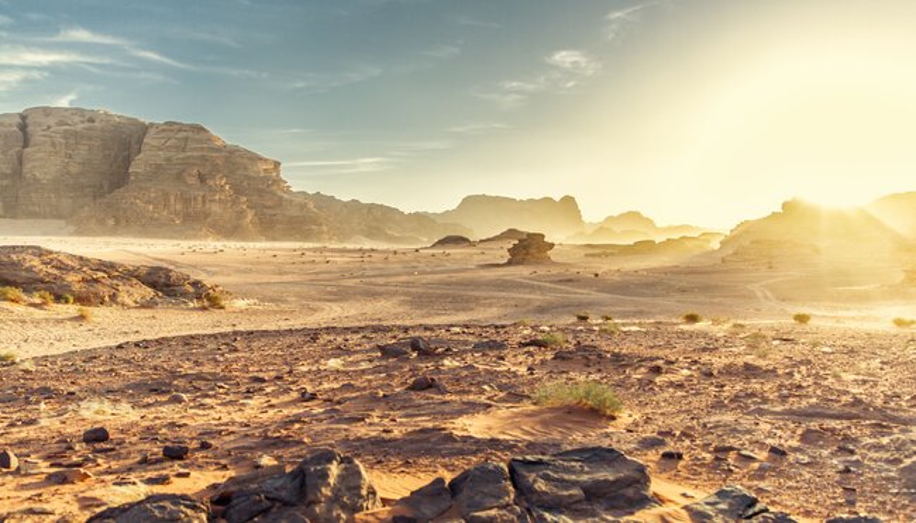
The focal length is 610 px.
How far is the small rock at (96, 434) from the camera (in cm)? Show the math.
Opposite edges: (82, 436), (110, 434)
True size ≈ 34.7 cm
Size in pixels = √((110 − 82)² + (436 − 434)²) = 28 px
Distance = focal length × true size / size in pixels = 610 × 34.7 / 28 = 756.0 cm
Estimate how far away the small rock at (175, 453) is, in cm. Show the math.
Opposite edges: (161, 452), (189, 452)
True size ≈ 31.1 cm
Size in pixels = 189 − 161 = 28 px
Distance = focal length × true size / size in pixels = 610 × 31.1 / 28 = 677.5 cm
